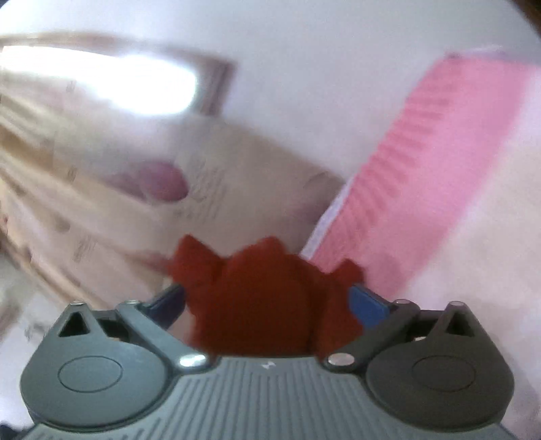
Q: Hey, which is nearer the camera, the spot at 377,92 or the spot at 171,152?
A: Pretty sure it's the spot at 377,92.
Q: Hey, which is nearer the camera, the spot at 295,131 or the spot at 138,213?
A: Pretty sure it's the spot at 295,131.
Q: Hey, which is nearer the camera, the spot at 393,357 or the spot at 102,197?
A: Pretty sure it's the spot at 393,357.
Q: From the camera, how far is the spot at 75,124? In inches, please.
A: Somewhere near 16.8 in.
Q: Measure the straight-line distance from the spot at 138,213 to the spot at 102,197. In inches, please.
A: Straight line: 4.9 in.
Q: dist the spot at 377,92 to the spot at 75,124? In inches, please.
A: Somewhere around 25.9 in.
